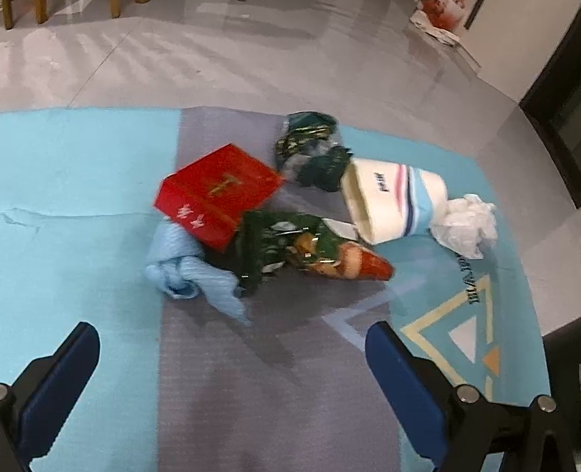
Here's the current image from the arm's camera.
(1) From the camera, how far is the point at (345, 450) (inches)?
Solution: 7.1
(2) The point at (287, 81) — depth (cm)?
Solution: 92.0
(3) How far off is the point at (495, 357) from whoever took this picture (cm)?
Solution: 25.6
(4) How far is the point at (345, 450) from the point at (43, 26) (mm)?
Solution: 1527
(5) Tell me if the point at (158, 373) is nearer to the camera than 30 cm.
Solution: yep
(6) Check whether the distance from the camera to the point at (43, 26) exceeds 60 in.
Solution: nope
